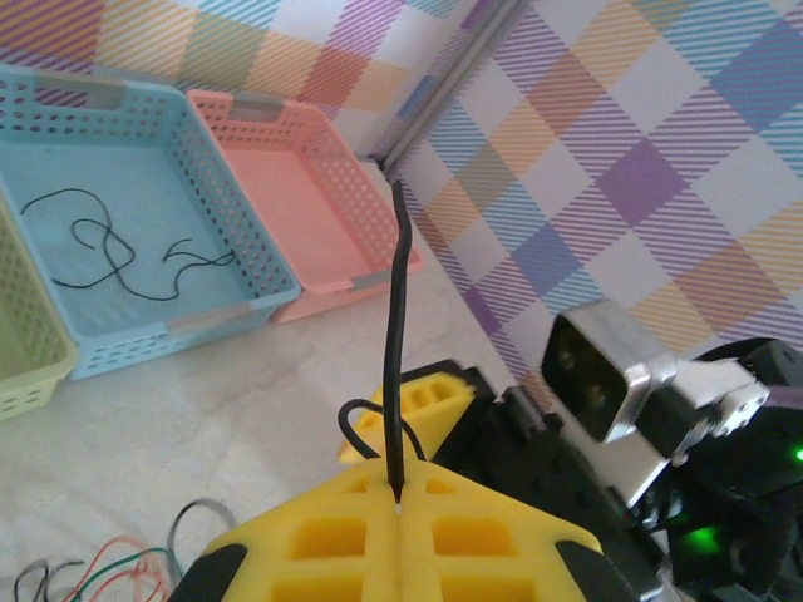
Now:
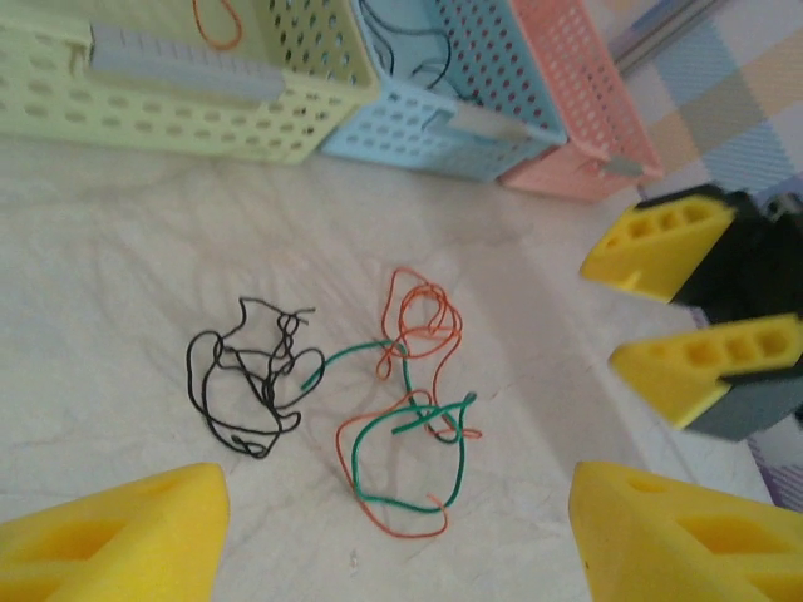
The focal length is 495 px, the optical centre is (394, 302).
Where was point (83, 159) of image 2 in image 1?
out of view
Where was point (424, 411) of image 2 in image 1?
hidden
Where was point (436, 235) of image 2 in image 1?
[204, 404]
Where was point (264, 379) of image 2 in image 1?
out of view
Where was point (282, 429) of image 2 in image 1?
out of view
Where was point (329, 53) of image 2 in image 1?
[40, 320]
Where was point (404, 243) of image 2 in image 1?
[170, 428]
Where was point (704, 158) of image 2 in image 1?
[484, 216]
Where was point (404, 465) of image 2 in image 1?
out of view
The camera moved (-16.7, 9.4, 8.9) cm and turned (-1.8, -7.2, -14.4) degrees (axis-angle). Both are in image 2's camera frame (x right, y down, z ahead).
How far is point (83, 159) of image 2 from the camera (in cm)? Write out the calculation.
Same point in image 1: out of view, so can't triangulate
Depth ≈ 24.3 cm
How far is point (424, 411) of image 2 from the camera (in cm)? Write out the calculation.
Same point in image 1: hidden, so can't triangulate
Depth ≈ 31.0 cm
